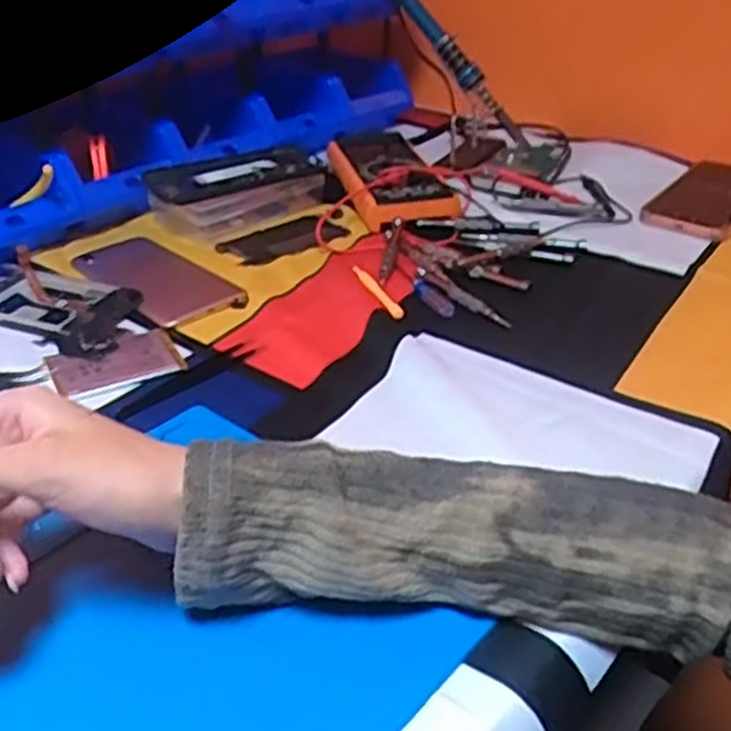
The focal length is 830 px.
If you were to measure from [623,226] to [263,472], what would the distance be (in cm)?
51.3

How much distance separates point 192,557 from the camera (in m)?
0.328

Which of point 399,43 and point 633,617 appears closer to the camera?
point 633,617

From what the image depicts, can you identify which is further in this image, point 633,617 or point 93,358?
point 93,358

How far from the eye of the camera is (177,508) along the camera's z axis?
0.317 meters

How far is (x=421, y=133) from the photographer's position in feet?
3.279

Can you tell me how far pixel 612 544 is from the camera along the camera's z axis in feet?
1.129

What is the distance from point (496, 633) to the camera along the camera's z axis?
36.3 cm

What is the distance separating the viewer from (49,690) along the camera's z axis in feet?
1.124

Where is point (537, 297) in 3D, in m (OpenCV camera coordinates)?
(0.126, -0.050, 0.607)

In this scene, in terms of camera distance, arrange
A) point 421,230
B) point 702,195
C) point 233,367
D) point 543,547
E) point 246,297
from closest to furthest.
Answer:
1. point 543,547
2. point 233,367
3. point 246,297
4. point 421,230
5. point 702,195

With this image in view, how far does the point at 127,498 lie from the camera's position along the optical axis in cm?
31.1

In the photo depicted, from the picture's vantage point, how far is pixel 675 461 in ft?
1.535

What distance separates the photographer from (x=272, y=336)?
0.577 m

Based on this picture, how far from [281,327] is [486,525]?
28.3 centimetres

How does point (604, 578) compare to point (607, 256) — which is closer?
point (604, 578)

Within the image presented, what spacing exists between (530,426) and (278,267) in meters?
0.283

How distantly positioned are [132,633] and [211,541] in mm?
72

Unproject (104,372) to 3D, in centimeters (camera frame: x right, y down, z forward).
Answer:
(-16.8, 0.5, 53.8)

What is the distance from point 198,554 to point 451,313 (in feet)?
1.055

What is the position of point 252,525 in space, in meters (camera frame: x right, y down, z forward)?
(-0.045, 0.063, 0.331)

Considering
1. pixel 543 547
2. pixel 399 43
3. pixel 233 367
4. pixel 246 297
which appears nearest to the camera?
pixel 543 547

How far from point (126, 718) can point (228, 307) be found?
332 millimetres
